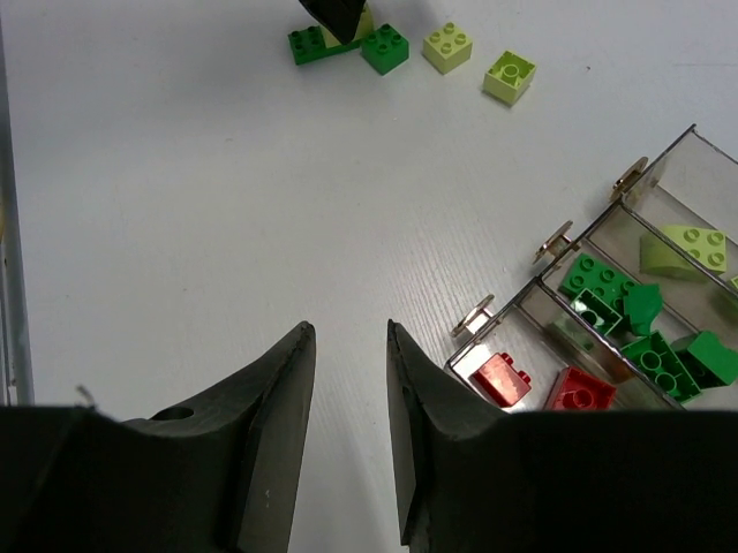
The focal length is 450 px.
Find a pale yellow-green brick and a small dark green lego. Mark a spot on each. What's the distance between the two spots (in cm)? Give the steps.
Pale yellow-green brick: at (446, 46), depth ≈ 39.8 cm
Small dark green lego: at (385, 48), depth ≈ 39.9 cm
Offset across the image ≈ 5.4 cm
Depth offset = 39.9 − 39.8 = 0.1 cm
Distance = √(offset across the image² + depth offset²) = √(5.4² + 0.1²) = 5.4 cm
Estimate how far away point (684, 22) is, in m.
0.41
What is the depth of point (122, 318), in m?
0.37
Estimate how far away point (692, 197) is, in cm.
34.3
